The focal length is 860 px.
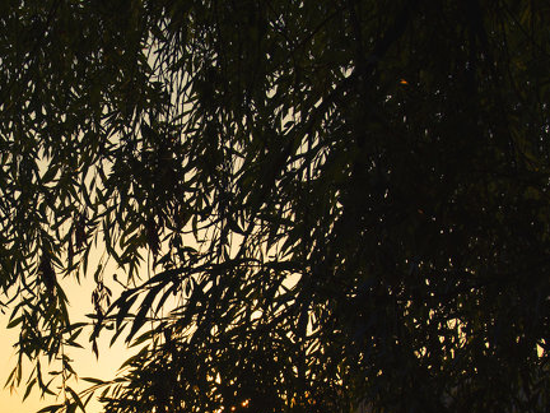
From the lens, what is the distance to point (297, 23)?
6.98 feet

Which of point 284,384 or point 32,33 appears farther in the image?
point 32,33

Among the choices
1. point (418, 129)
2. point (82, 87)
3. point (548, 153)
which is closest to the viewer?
point (418, 129)

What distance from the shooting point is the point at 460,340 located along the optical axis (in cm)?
159

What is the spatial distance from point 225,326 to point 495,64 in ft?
2.46

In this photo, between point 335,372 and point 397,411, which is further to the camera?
point 335,372

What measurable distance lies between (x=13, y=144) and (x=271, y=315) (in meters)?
0.96

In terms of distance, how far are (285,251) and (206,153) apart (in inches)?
25.3

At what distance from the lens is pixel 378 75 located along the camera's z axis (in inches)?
56.4

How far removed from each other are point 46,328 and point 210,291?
0.89m

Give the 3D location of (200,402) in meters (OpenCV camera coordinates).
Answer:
(-0.14, 0.37, 1.58)

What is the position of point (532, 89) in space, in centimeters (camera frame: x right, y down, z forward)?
(40, -18, 150)

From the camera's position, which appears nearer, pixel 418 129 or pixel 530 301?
pixel 530 301

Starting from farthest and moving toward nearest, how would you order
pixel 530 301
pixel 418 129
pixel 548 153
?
pixel 548 153 > pixel 418 129 > pixel 530 301

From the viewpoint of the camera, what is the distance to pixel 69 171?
2238 mm

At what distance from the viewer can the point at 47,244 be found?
7.26 ft

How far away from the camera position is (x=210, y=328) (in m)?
1.52

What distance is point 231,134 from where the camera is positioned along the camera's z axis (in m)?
2.17

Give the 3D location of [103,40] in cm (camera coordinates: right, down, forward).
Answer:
(-43, -41, 217)

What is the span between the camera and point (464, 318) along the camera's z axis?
1.57 m

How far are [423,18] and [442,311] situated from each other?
53cm

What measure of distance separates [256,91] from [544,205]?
634mm

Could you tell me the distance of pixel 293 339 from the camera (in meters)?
1.56
